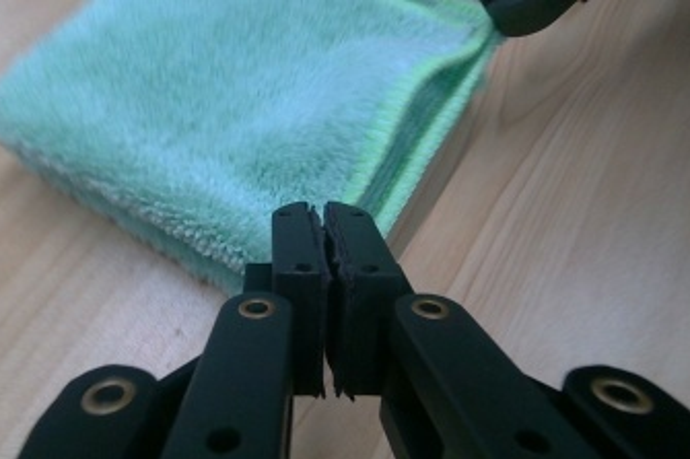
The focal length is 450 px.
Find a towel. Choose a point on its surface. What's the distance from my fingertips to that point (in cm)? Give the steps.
Where the fingertips would meet: pixel (326, 276), depth: about 11.4 cm
Towel: pixel (198, 112), depth: about 14.1 cm
Forward = object depth - fingertip depth = 14.1 - 11.4 = 2.7 cm
Right of the fingertips: about -3.8 cm
Down from the fingertips: about -5.0 cm
Total distance = sqrt(forward^2 + right^2 + down^2) = sqrt(2.7^2 + (-3.8)^2 + (-5.0)^2) = 6.8 cm
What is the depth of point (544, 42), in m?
0.186
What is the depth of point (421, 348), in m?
0.065
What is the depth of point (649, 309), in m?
0.144
